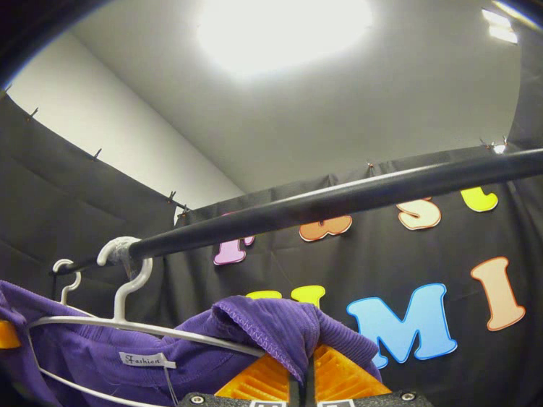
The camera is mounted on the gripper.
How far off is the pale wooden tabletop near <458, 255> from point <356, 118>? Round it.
I don't see any pale wooden tabletop in this image.

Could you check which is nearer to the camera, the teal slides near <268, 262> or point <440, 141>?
I can't tell, because I don't see any teal slides.

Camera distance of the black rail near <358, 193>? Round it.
That's 0.1 metres.

